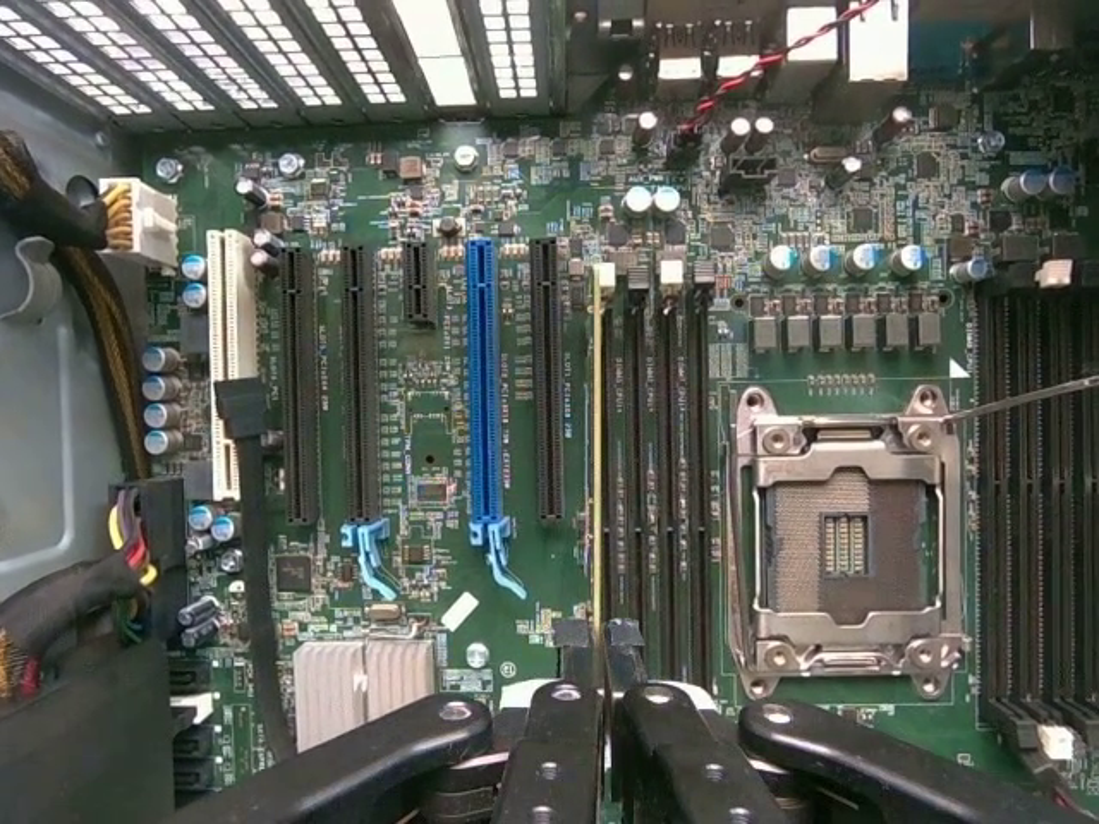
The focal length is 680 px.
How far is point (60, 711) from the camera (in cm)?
16.3
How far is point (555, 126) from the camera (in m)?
0.222
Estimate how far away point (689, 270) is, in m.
0.220
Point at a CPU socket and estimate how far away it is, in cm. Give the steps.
Pixel: (845, 502)
Edges: (845, 417), (848, 676)
Span in pixels = sqrt((848 - 845)**2 + (676 - 417)**2) = 259 px
Physical span ~ 8.4 cm
Distance = focal length * physical span / span in pixels = 680 * 8.4 / 259 = 22.1 cm
